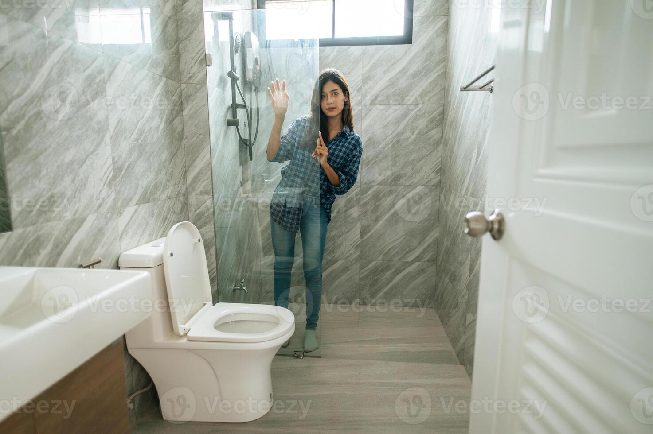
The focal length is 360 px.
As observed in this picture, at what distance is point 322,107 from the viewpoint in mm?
2113

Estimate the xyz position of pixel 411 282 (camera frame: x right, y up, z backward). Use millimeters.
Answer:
(658, -508, -2801)

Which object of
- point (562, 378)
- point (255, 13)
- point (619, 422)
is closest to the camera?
point (619, 422)

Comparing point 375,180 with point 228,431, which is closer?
point 228,431

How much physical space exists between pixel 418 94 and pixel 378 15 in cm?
65

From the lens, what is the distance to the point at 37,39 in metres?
1.14

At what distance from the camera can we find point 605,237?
18.3 inches

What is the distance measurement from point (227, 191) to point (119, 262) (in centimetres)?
71

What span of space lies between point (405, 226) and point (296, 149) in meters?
1.17

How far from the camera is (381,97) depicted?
2.62 m

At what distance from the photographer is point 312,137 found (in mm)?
2000

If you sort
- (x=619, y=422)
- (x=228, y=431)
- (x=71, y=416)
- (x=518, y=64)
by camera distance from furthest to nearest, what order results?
(x=228, y=431), (x=71, y=416), (x=518, y=64), (x=619, y=422)

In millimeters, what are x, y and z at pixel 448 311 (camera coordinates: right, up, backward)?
(798, -620, -2361)

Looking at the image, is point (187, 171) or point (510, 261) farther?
point (187, 171)

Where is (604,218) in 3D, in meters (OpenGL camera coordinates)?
(0.36, 0.00, -0.47)

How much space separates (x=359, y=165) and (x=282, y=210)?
0.92 m

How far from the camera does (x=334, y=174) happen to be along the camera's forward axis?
2.10 m

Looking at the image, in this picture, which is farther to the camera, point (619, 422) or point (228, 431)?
point (228, 431)

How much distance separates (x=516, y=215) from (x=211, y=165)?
1.77 m

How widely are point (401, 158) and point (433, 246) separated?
71 centimetres

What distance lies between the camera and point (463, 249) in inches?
80.7

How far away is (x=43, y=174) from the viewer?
117 centimetres

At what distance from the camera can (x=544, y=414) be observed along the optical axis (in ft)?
1.96
